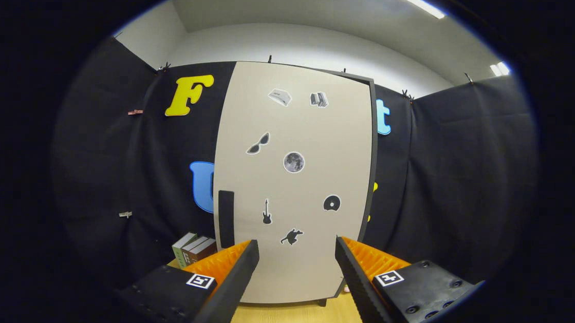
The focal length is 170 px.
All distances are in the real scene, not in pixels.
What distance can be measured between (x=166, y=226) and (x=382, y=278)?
0.986 meters

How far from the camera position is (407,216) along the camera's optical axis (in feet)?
2.693

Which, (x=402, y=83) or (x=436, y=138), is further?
(x=402, y=83)

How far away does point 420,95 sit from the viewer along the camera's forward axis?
3.226 ft

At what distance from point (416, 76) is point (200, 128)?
179.6 cm

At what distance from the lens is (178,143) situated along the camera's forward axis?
716 millimetres

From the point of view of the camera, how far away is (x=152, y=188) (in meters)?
0.656

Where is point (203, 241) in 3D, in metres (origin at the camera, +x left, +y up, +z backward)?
(0.323, -0.336, -0.510)

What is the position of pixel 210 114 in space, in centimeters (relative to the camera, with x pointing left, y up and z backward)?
(37.7, 26.5, -74.0)

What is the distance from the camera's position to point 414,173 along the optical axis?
2.791ft

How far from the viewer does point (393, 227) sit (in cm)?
89.7

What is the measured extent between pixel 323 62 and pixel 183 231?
57.62 inches

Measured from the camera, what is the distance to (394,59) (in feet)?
3.374

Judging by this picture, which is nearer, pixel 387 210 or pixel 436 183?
pixel 436 183

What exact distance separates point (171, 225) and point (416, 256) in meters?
1.401

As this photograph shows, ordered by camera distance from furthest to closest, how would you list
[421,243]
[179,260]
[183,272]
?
[421,243] → [179,260] → [183,272]

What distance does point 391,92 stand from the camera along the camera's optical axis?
3.135 ft
